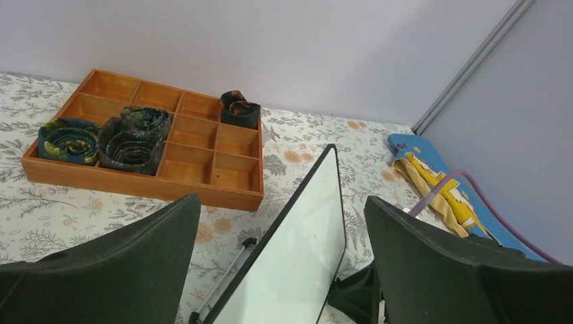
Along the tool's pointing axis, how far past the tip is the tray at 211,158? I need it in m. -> About 0.268 m, forward only.
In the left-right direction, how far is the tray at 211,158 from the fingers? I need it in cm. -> From here, 13.7 cm to the left.
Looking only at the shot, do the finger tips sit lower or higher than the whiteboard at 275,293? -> In the shot, the finger tips appear higher than the whiteboard at 275,293.
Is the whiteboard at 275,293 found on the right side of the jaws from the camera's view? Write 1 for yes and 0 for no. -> 0
